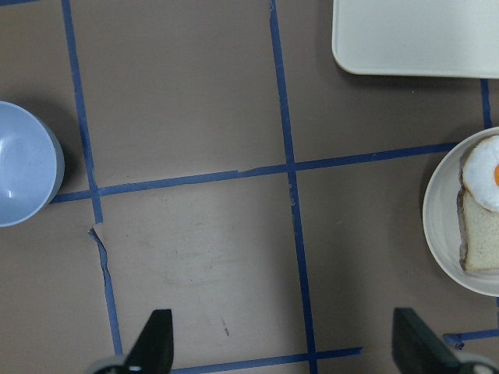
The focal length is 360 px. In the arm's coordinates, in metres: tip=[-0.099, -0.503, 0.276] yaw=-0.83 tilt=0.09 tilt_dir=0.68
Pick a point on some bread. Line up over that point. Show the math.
Bread: at (480, 222)
Where the gripper would land: (262, 229)
Error right in the picture: about 0.253 m
Error up in the picture: about 0.006 m
Picture right, in the arm's axes = (cos(yaw), sin(yaw)) = (cos(-0.83), sin(-0.83)) = (0.675, -0.738)
Picture up, in the arm's axes = (-sin(yaw), cos(yaw)) = (0.738, 0.675)
Move = error right * picture right + error up * picture up = 0.253 * (0.675, -0.738) + 0.006 * (0.738, 0.675) = (0.175, -0.183) m
Target = tip + move = (-0.099, -0.503) + (0.175, -0.183) = (0.076, -0.686) m
Length of the move = sqrt(0.175^2 + (-0.183)^2) = 0.253 m
Lined up already (within 0.02 m)? 0.253 >= 0.02, so no
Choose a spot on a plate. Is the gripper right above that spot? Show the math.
Plate: at (440, 224)
Where the gripper would land: (262, 229)
Error right in the picture: about 0.213 m
Error up in the picture: about 0.003 m
Picture right, in the arm's axes = (cos(yaw), sin(yaw)) = (cos(-0.83), sin(-0.83)) = (0.675, -0.738)
Picture up, in the arm's axes = (-sin(yaw), cos(yaw)) = (0.738, 0.675)
Move = error right * picture right + error up * picture up = 0.213 * (0.675, -0.738) + 0.003 * (0.738, 0.675) = (0.146, -0.155) m
Target = tip + move = (-0.099, -0.503) + (0.146, -0.155) = (0.047, -0.658) m
Length of the move = sqrt(0.146^2 + (-0.155)^2) = 0.213 m
Lined up (within 0.02 m)? 0.213 >= 0.02, so no
